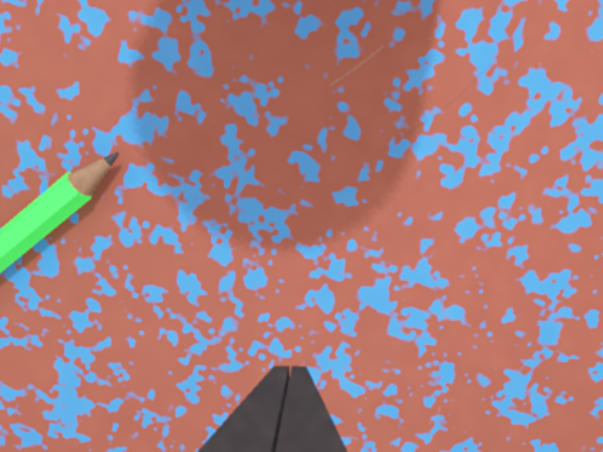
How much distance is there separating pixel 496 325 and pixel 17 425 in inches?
7.23

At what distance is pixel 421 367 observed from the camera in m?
0.162

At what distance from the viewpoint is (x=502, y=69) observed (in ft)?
0.463

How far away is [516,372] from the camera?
0.160 metres

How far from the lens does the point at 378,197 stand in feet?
0.496

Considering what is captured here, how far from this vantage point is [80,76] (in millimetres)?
150

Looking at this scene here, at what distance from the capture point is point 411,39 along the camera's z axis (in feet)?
0.463

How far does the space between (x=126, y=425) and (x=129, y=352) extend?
0.102 feet

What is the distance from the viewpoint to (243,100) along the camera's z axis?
148 mm

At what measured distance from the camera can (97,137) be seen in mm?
153

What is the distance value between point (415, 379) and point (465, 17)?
0.119 meters

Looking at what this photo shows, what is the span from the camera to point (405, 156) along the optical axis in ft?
0.485

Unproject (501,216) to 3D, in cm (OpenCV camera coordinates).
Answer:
(6.5, -0.3, 15.0)

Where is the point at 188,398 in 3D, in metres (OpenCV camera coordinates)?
(-0.042, 0.065, 0.171)

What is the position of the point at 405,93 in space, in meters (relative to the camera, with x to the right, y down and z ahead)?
(0.032, -0.040, 0.144)
